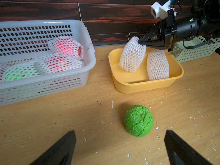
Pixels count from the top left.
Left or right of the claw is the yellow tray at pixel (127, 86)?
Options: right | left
right
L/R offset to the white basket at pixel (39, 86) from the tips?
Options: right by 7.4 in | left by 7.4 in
left by 7.4 in
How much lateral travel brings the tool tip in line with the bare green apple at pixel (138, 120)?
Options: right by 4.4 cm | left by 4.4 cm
right by 4.4 cm
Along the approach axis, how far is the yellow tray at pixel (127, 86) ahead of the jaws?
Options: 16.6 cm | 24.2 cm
16.6 cm
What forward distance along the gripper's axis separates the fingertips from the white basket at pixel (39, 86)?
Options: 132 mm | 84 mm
132 mm
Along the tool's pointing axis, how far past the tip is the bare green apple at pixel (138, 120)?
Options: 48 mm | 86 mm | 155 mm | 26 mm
86 mm
